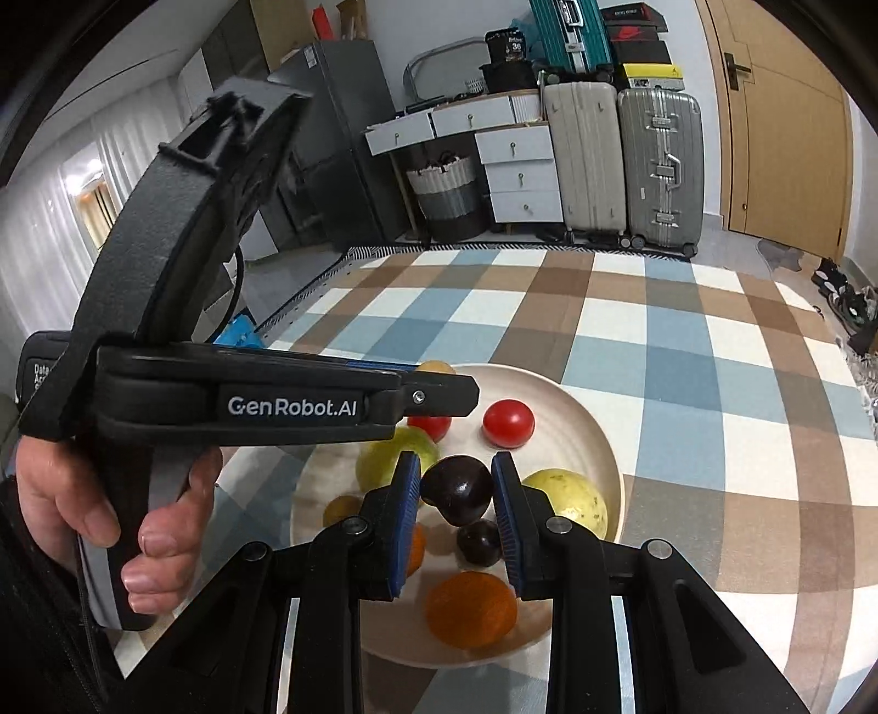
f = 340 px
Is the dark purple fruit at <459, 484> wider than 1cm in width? Yes.
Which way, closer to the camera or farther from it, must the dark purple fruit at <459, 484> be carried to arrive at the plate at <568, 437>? Farther.
